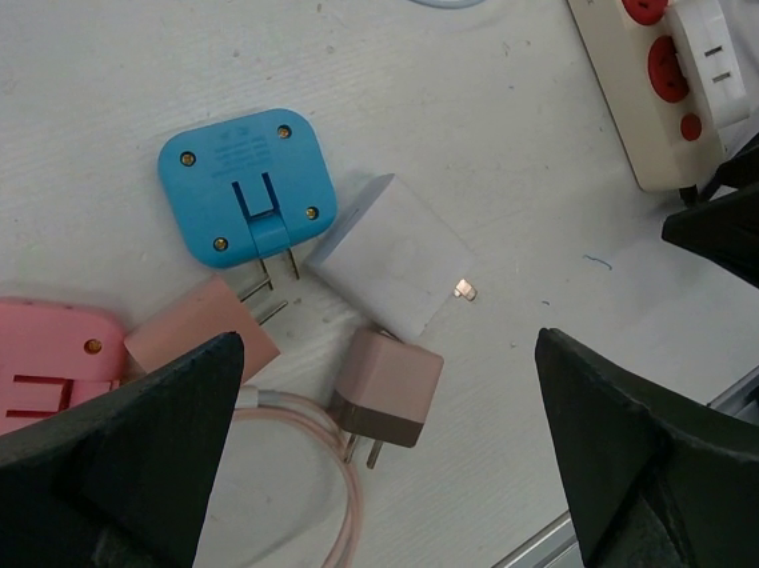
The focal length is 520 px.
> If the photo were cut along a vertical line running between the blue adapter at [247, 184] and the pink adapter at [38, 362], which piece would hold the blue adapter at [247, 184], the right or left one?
right
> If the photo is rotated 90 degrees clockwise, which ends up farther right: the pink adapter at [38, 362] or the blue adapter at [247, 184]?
the blue adapter
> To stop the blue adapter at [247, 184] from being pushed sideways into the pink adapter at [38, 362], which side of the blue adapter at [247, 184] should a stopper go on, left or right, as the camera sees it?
left
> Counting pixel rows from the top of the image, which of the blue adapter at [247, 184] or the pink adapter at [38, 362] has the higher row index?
the pink adapter
